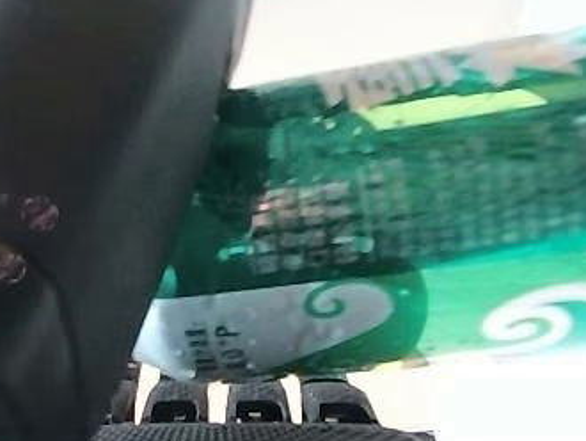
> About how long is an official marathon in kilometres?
About 42 kilometres
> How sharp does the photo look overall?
Rather blurry
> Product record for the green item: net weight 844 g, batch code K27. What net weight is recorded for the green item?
The recorded net weight of the green item is 844 g.
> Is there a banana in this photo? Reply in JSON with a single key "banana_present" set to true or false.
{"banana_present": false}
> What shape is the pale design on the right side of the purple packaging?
The packaging is green, not purple, and the pale design on its right side is a swirl.
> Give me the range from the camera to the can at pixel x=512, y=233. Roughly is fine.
100mm
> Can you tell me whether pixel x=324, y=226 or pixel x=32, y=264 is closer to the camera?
pixel x=32, y=264
